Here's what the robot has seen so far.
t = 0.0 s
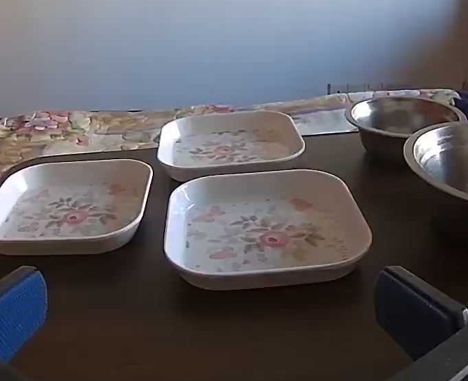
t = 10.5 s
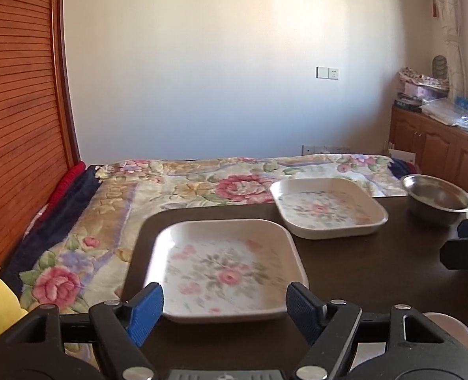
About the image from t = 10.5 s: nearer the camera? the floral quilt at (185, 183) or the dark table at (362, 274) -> dark table
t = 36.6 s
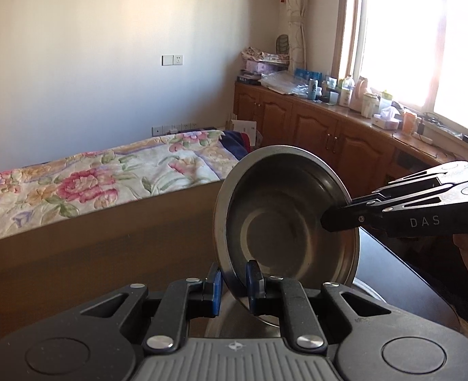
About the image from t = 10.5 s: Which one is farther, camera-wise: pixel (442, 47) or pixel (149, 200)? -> pixel (442, 47)
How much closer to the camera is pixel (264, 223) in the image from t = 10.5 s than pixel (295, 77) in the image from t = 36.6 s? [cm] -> 146
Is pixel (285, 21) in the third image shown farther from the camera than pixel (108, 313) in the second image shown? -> Yep
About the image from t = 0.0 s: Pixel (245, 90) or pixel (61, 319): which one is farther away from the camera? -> pixel (245, 90)
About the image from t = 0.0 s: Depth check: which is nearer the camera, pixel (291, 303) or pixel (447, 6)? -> pixel (291, 303)
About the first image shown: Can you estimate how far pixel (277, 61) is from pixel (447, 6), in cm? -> 86
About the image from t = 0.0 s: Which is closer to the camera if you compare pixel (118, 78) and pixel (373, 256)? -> pixel (373, 256)
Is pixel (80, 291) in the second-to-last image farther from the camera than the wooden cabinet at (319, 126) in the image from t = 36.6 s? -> Nope
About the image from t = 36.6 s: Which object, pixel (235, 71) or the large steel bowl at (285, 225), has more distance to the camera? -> pixel (235, 71)
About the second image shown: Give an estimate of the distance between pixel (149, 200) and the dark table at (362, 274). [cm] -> 84
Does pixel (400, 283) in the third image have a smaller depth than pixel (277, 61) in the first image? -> Yep
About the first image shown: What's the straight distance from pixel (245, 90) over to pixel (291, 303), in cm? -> 199
